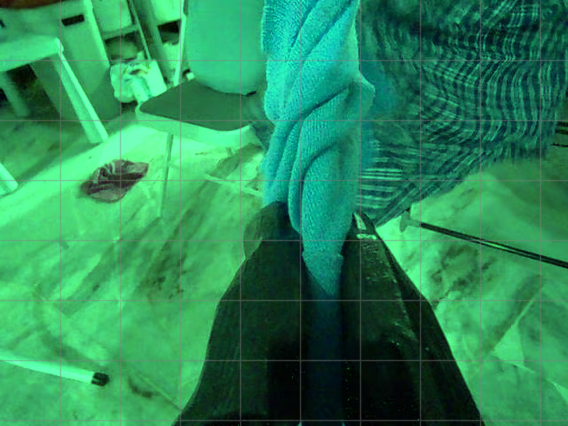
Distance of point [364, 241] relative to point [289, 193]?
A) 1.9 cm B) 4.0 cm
A
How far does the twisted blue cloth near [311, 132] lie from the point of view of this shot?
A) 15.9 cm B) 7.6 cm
B
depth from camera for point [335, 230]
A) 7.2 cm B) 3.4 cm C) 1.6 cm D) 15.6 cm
A
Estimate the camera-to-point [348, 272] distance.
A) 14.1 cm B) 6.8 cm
B
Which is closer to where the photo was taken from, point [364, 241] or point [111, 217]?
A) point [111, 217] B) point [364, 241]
B
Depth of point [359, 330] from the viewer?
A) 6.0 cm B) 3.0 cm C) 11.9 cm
A
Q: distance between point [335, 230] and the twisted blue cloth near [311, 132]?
2.1 cm
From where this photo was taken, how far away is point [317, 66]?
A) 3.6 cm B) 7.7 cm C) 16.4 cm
B
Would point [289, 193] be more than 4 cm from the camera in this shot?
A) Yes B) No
A
